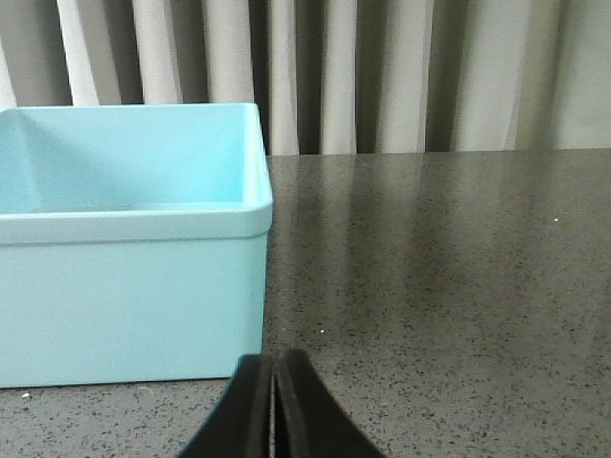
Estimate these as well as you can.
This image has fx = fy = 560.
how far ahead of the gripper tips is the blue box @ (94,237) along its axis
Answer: 146 mm
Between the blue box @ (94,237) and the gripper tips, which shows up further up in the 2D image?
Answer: The blue box @ (94,237)
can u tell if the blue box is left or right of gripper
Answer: Left
